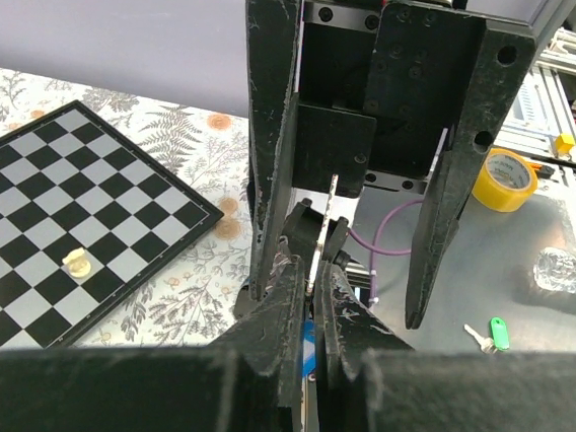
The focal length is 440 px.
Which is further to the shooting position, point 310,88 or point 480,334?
point 480,334

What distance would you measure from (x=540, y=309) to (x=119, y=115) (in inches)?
28.56

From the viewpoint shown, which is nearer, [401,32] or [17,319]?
[401,32]

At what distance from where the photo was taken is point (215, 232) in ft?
2.06

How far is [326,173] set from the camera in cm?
22.3

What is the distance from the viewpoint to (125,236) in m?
0.58

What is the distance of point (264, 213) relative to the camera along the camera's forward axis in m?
0.18

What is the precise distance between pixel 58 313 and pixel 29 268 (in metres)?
0.07

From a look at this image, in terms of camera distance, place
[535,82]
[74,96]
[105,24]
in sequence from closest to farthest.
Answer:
1. [105,24]
2. [74,96]
3. [535,82]

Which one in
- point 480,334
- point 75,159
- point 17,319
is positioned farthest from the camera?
point 75,159

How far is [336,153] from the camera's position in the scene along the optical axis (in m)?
0.21

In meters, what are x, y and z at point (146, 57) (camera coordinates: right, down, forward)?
(-0.228, -0.258, 0.727)

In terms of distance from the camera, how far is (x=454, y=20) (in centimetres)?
16.4

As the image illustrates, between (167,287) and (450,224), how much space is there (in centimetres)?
46.7

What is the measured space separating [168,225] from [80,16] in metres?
0.36

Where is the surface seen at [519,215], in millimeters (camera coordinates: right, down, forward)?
(401, -1, 723)

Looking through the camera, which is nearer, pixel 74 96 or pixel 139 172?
pixel 139 172

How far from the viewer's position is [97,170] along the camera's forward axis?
638 millimetres

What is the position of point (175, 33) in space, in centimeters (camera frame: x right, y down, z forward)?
(-17.1, -28.0, 68.5)

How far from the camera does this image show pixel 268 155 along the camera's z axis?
17.7 centimetres

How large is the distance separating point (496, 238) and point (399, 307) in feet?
0.75

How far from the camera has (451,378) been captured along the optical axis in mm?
31

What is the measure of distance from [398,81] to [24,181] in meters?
0.59
